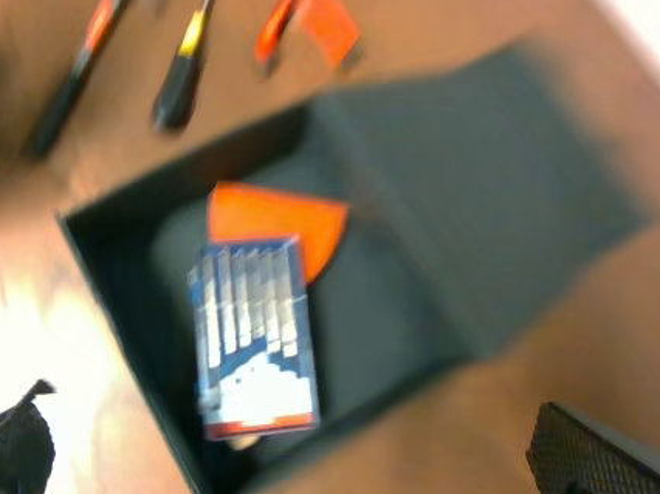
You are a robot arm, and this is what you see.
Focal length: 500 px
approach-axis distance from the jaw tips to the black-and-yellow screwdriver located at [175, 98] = 34 centimetres
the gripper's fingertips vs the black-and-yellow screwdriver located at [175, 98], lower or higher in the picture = lower
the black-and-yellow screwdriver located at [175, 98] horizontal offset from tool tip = left: 9 centimetres
